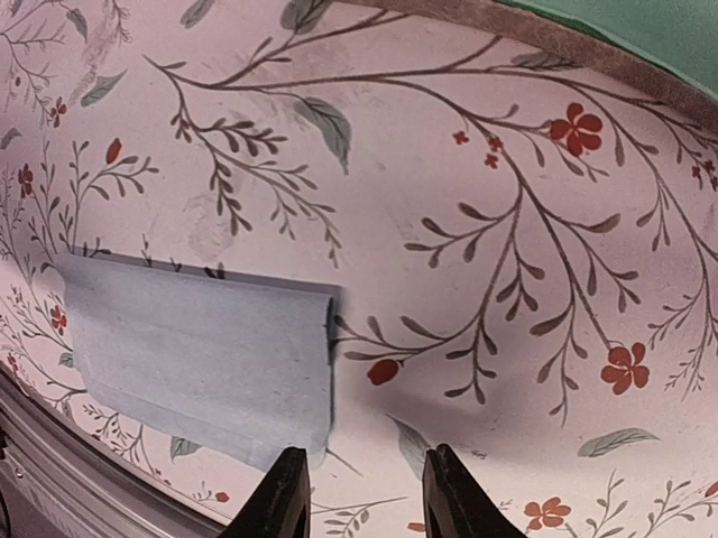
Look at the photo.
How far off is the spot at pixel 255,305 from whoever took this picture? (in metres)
roughly 0.121m
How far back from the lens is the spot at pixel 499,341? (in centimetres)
roughly 10.5cm
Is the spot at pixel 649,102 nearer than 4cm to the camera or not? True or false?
false
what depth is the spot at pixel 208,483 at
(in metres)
roughly 0.144m
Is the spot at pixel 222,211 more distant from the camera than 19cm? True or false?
false
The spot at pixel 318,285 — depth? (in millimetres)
roughly 115mm
